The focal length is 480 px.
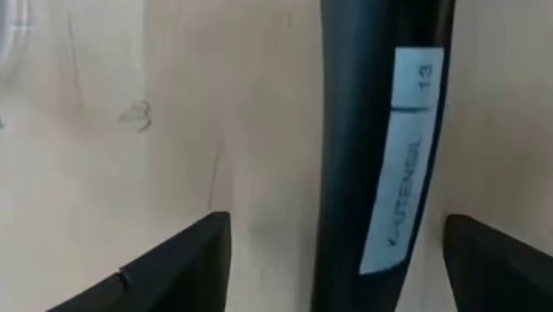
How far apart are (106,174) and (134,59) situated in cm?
2.9

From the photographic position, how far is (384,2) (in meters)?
0.072

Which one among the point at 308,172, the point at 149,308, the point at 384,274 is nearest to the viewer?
the point at 149,308

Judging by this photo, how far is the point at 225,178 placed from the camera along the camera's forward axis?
0.114 m

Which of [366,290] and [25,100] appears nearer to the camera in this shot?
[366,290]

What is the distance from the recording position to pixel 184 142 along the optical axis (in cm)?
11.3

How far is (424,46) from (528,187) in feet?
0.164

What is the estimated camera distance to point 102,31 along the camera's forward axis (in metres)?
0.108

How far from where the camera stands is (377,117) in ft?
0.254

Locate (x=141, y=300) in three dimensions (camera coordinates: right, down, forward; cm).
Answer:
(-1.9, 2.0, 6.7)

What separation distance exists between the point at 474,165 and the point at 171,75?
71 millimetres

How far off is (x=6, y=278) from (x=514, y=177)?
131 millimetres

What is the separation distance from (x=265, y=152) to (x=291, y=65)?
0.021m

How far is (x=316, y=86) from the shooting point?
0.344ft

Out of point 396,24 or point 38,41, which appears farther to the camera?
point 38,41

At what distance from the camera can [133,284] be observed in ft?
0.239

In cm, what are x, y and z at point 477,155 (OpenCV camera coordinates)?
(4.4, 0.0, 10.3)

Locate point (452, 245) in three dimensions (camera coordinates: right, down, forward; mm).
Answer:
(38, 19, 100)

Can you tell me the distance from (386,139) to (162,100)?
5.6 centimetres

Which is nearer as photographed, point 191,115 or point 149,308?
point 149,308

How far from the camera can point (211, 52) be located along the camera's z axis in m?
0.106

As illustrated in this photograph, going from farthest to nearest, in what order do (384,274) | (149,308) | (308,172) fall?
1. (308,172)
2. (384,274)
3. (149,308)

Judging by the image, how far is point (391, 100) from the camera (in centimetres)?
7.6
